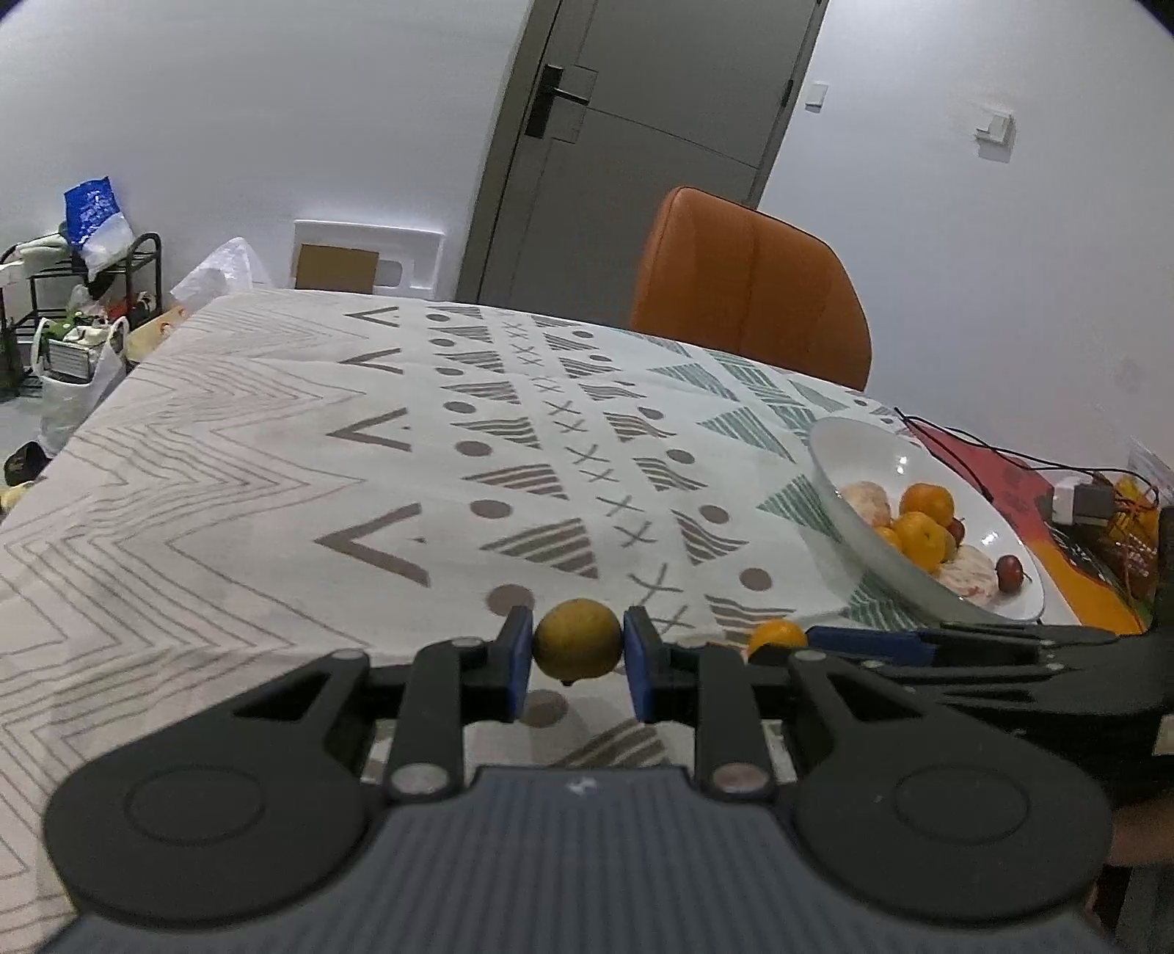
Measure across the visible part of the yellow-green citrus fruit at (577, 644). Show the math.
Physical span: about 2.0 cm
Endpoints: (566, 601), (586, 679)
Apparent span = sqrt((586 - 566)^2 + (679 - 601)^2) = 81 px
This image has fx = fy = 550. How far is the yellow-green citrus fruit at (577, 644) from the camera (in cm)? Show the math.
Depth = focal length * physical span / apparent span = 550 * 2.0 / 81 = 13.6 cm
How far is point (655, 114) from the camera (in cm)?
136.0
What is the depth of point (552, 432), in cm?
30.9
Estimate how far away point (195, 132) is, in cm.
102.8
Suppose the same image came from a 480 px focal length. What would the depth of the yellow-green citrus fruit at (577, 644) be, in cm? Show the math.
Depth = focal length * physical span / apparent span = 480 * 2.0 / 81 = 11.9 cm
